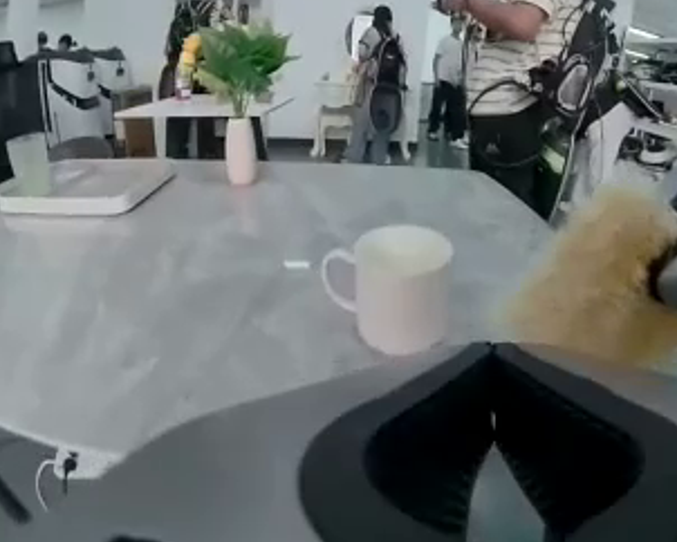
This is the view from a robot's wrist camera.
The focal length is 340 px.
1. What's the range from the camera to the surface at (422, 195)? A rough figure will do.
0.61m
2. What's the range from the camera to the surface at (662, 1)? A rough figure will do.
1.71m
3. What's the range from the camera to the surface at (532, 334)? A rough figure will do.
0.11m
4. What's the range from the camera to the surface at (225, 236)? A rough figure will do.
0.50m
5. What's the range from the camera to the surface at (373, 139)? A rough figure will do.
2.95m
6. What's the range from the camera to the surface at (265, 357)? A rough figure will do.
0.32m
